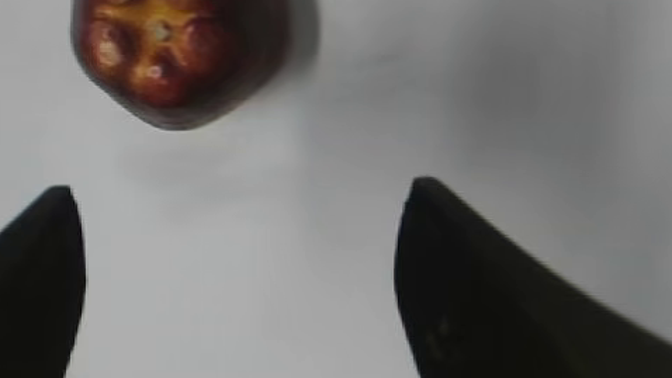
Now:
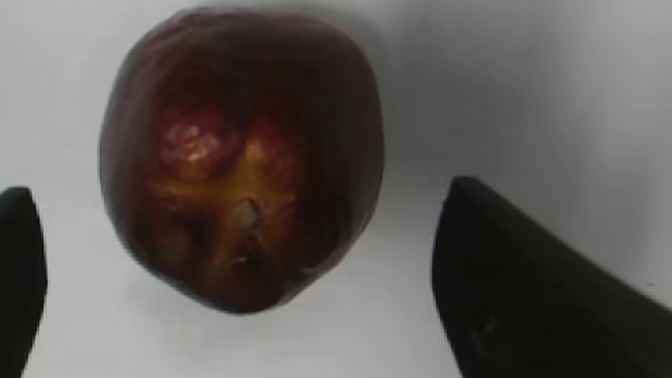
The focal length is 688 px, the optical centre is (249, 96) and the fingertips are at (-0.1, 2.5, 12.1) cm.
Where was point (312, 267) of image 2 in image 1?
[217, 79]
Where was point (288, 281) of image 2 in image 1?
[196, 82]
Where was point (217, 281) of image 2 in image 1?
[142, 82]
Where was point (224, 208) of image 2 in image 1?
[143, 27]
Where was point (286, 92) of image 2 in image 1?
out of view
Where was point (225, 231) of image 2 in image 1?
[146, 43]
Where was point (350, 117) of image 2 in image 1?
out of view
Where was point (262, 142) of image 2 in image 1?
out of view
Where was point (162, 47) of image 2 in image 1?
out of view
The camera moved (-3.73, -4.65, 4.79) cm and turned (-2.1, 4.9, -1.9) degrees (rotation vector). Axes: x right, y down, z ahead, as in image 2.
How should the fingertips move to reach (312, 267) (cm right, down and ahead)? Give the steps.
Match in image 1: (217, 79)
Lens distortion: small
With the camera's turn undone = (217, 79) rotated by (2.1, -4.9, 1.9) degrees = (159, 51)
Disparity in y = 51 - 267 = -216 px
Pixels from centre = 51 - 96 = -45 px
Depth = (focal length * move down - pixels from centre * move ahead) / disparity = (688 * (-4.65) - (-45) * 4.79) / (-216) = (-3199.2 - (-215.55)) / (-216) = -2983.65 / (-216) = 13.8 cm
Right of the camera = (x - centre x) * depth / focal length = (312 - 249) * 13.8 / 688 = 1.3 cm
Down from the camera = (y - centre y) * depth / focal length = (267 - 96) * 13.8 / 688 = 3.4 cm
From the fingertips = (right, down, depth) - fingertips = (1.3, 3.4, 13.8) - (-0.1, 2.5, 12.1) = (1.4, 0.9, 1.7) cm
Would the fingertips close on that exact spot? maybe
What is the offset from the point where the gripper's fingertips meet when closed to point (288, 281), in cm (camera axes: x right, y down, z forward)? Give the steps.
Match in image 1: (196, 82)
Lens distortion: small
With the camera's turn undone = (196, 82) rotated by (2.1, -4.9, 1.9) degrees = (137, 54)
Disparity in y = 54 - 281 = -227 px
Pixels from centre = 54 - 96 = -42 px
Depth = (focal length * move down - pixels from centre * move ahead) / disparity = (688 * (-4.65) - (-42) * 4.79) / (-227) = (-3199.2 - (-201.18)) / (-227) = -2998.02 / (-227) = 13.2 cm
Right of the camera = (x - centre x) * depth / focal length = (288 - 249) * 13.2 / 688 = 0.7 cm
Down from the camera = (y - centre y) * depth / focal length = (281 - 96) * 13.2 / 688 = 3.5 cm
From the fingertips = (right, down, depth) - fingertips = (0.7, 3.5, 13.2) - (-0.1, 2.5, 12.1) = (0.8, 1.0, 1.1) cm
Would the fingertips close on that exact spot? maybe
